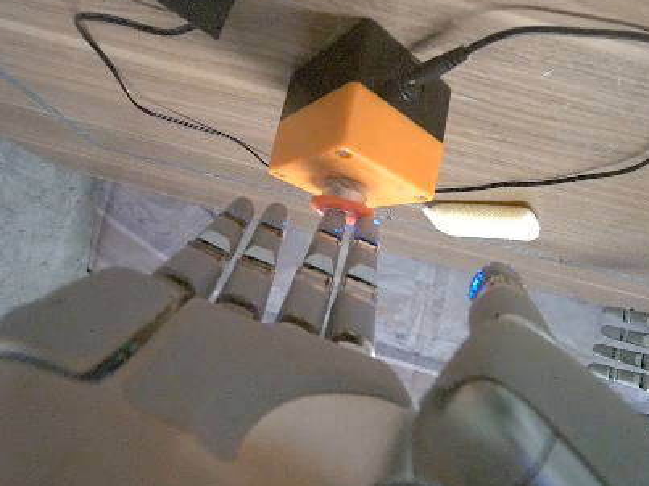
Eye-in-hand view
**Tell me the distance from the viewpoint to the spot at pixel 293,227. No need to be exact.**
About 76 centimetres from the camera.

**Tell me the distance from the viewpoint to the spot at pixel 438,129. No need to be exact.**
About 18 centimetres from the camera.

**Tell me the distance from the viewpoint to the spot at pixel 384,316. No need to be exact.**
About 75 centimetres from the camera.

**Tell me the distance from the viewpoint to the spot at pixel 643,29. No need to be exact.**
About 15 centimetres from the camera.

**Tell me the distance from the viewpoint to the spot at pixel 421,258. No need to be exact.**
About 75 centimetres from the camera.

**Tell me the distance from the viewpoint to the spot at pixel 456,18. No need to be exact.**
About 16 centimetres from the camera.

